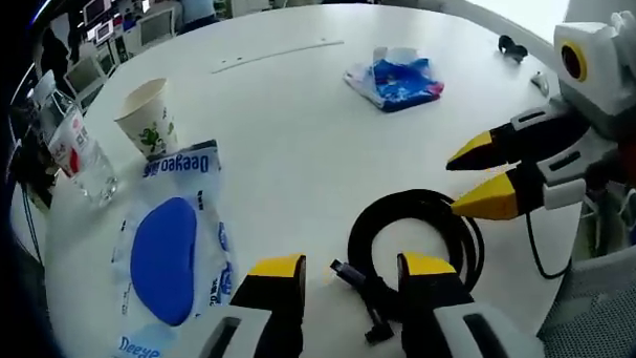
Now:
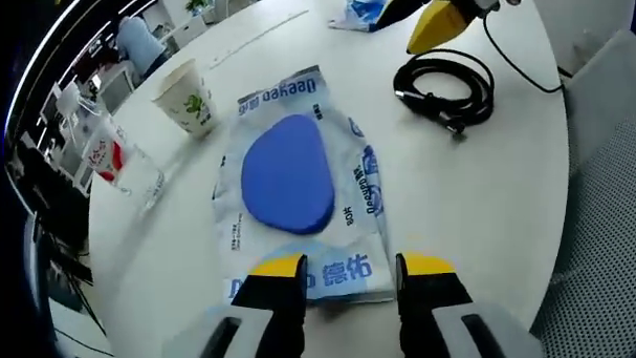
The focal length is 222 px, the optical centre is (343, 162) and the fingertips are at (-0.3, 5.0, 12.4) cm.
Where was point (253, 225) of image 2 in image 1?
[136, 298]
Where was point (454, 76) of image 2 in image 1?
[437, 231]
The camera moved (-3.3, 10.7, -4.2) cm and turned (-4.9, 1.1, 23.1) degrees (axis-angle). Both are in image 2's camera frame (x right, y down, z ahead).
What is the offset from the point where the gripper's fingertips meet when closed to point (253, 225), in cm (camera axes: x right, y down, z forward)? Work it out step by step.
In image 1: (136, 298)
Lens distortion: too large to triangulate
Depth ≈ 15.5 cm
Right of the camera ≈ -6.9 cm
Down from the camera ≈ 4.8 cm
From the fingertips = (right, down, depth) − fingertips = (-6.9, 4.8, 15.5) − (-0.3, 5.0, 12.4) = (-6.6, -0.2, 3.1) cm
Is that point where the fingertips would close? no
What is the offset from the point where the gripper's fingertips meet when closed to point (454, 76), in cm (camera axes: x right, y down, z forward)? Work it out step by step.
In image 1: (437, 231)
Lens distortion: too large to triangulate
Depth ≈ 21.7 cm
Right of the camera ≈ 12.6 cm
Down from the camera ≈ -9.8 cm
From the fingertips = (right, down, depth) − fingertips = (12.6, -9.8, 21.7) − (-0.3, 5.0, 12.4) = (12.9, -14.8, 9.3) cm
Is that point where the fingertips would close? no
